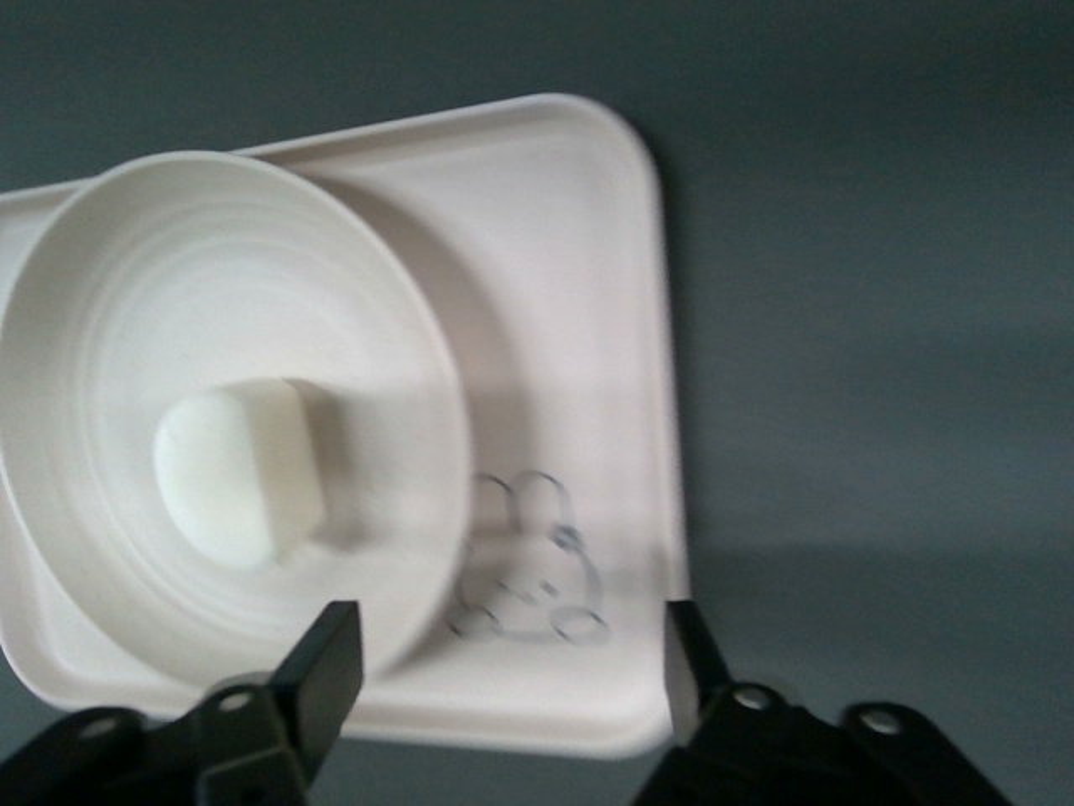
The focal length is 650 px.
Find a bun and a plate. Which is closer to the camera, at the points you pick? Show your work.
Bun: pixel (244, 471), depth ~ 22.6 cm
Plate: pixel (153, 267), depth ~ 25.1 cm
Compare the depths: 22.6 < 25.1
Answer: bun
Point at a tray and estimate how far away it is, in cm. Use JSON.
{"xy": [571, 251], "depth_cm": 21.3}
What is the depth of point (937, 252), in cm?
19.3
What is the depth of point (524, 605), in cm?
23.7
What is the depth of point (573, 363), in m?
0.219
